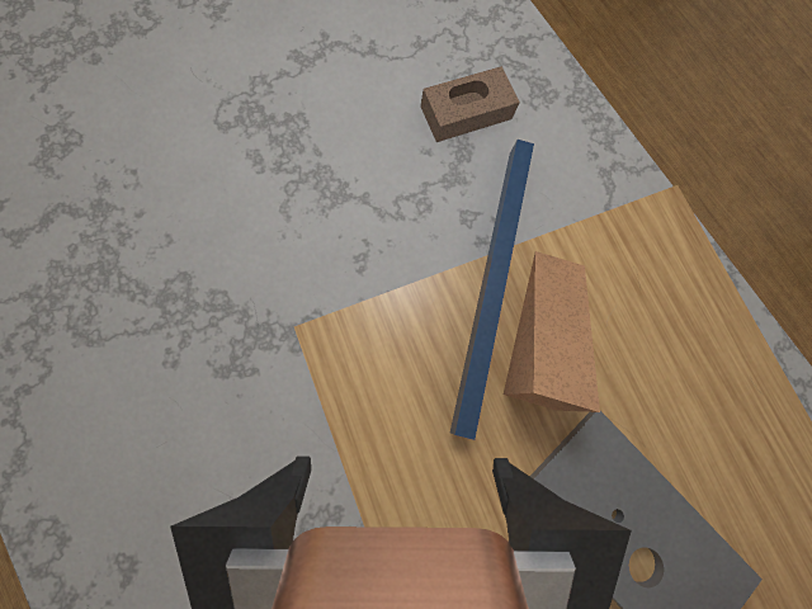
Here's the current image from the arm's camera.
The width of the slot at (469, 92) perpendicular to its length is 0.022m.
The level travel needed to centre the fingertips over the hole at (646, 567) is 0.234m.
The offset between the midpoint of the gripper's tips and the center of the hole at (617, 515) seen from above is 0.201m.
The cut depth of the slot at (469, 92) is 0.017m.
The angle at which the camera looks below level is 76 deg.
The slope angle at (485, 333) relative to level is 0 deg.
